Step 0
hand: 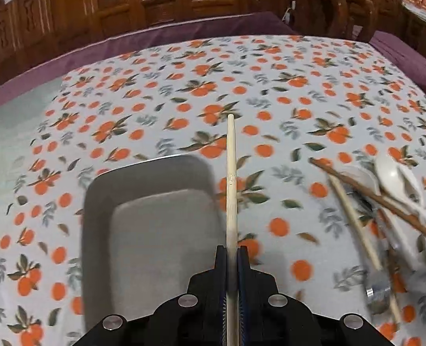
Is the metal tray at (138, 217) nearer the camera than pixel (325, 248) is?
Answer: Nope
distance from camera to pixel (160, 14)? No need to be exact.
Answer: 965 mm
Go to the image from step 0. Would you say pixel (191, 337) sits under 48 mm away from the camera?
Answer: Nope
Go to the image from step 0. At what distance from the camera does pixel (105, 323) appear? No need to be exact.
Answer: 63 mm
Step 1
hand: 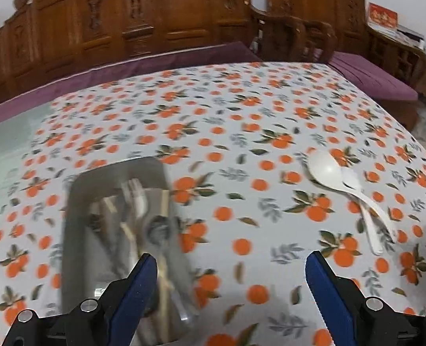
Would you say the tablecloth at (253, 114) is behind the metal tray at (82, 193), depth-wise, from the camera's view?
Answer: Yep
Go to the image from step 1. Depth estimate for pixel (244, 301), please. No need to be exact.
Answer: 213 mm
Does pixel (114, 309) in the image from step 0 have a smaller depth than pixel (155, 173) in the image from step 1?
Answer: Yep
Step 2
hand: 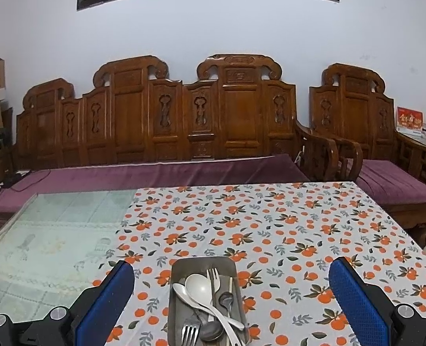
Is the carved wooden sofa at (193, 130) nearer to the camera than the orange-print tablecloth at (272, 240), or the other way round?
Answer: The orange-print tablecloth
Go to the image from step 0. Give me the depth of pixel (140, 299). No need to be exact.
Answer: 194 mm
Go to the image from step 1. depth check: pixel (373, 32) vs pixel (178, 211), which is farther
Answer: Pixel (373, 32)
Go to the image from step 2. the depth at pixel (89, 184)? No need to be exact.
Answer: 1226 mm
